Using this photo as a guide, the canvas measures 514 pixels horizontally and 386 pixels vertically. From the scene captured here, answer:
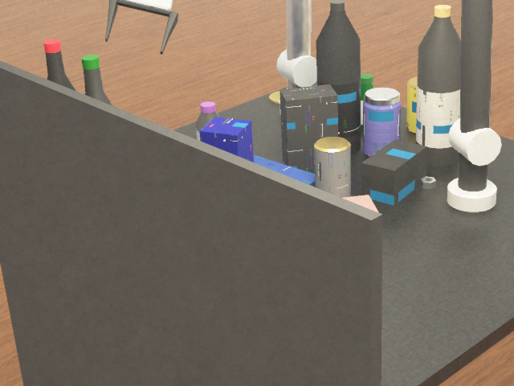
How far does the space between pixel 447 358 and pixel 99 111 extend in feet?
2.072

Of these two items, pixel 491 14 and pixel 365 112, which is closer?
pixel 491 14

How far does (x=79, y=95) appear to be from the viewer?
5.104ft

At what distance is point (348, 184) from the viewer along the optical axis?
1.798 metres

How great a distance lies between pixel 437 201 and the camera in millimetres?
1819

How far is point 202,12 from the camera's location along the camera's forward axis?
5.889 meters

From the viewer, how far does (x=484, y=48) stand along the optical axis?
1650 mm

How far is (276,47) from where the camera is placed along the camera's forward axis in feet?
17.134

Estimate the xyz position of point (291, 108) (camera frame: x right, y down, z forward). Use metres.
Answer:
(0.065, -0.160, 1.879)

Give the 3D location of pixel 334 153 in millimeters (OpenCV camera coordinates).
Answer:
(138, -69, 1754)

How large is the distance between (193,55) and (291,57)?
3.054 m

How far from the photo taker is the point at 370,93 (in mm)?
1969

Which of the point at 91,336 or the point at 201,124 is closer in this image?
the point at 91,336

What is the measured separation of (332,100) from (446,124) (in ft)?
0.758

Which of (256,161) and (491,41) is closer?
(491,41)

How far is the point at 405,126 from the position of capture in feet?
7.034

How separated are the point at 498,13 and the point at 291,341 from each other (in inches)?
181.36
